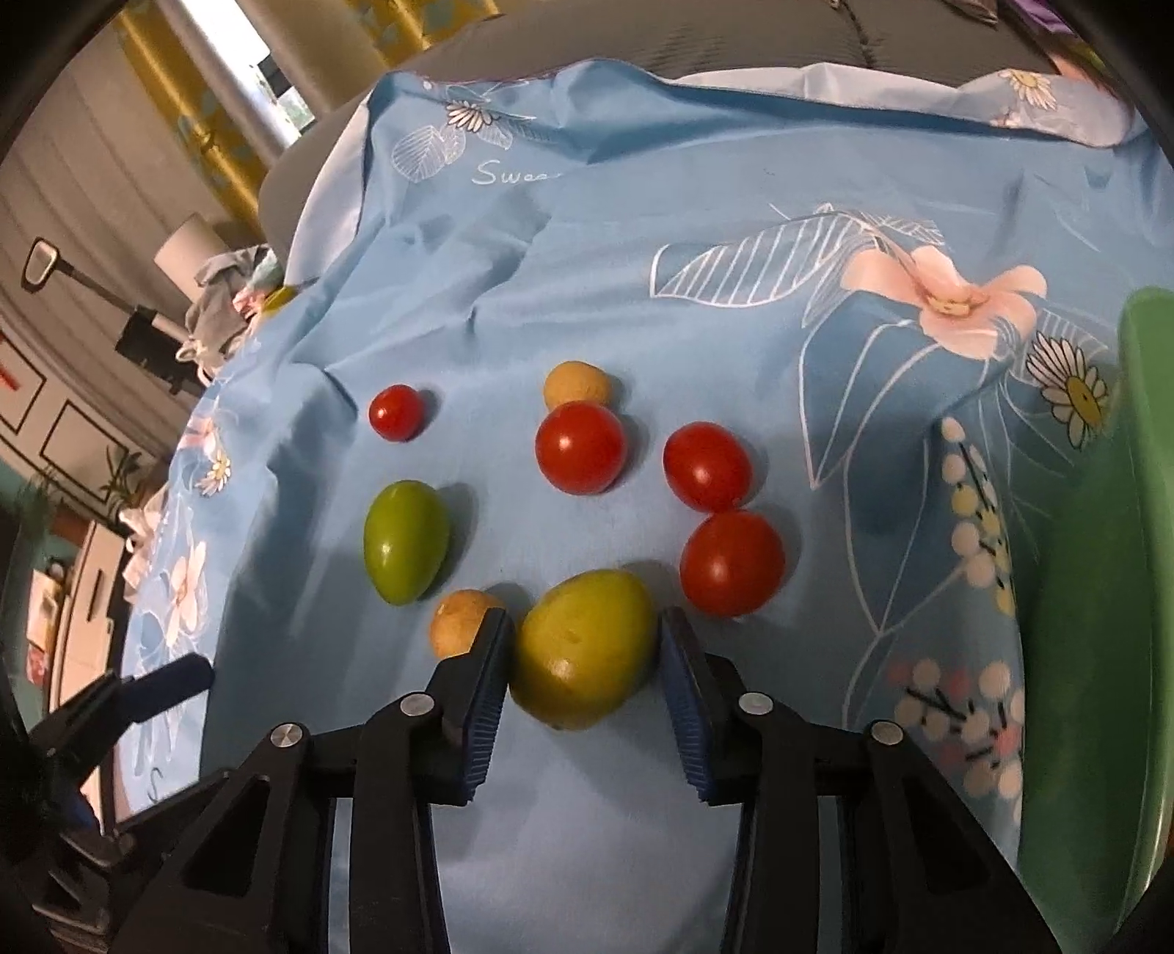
Prompt: Which half of a non-mirrored copy of this photo contains the lone small tomato seen at column 395, row 412, right or left?
Response: Left

Prompt: A person stands across from the camera looking straight at it. To that person, is the red tomato seen at column 732, row 562 on the left or right side of the lone small tomato seen at column 395, row 412?
Response: Left

Prompt: After spinning the image half a turn, is the green oval fruit seen at column 406, row 551 on the right-hand side?
Response: Yes

Prompt: Which way, left or right in the camera's view, would the red tomato seen at column 732, row 562 move if kicked on the side turned toward the green oval fruit seen at column 406, row 551?
Response: Right

